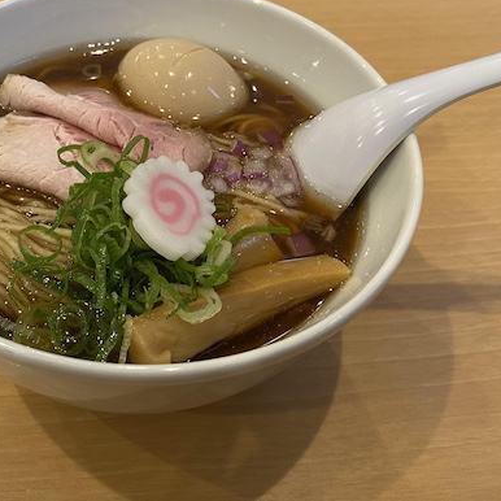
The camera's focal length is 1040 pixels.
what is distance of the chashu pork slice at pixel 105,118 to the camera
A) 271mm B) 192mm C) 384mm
C

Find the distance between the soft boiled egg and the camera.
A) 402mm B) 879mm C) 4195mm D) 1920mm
A

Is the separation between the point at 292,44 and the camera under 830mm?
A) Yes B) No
A

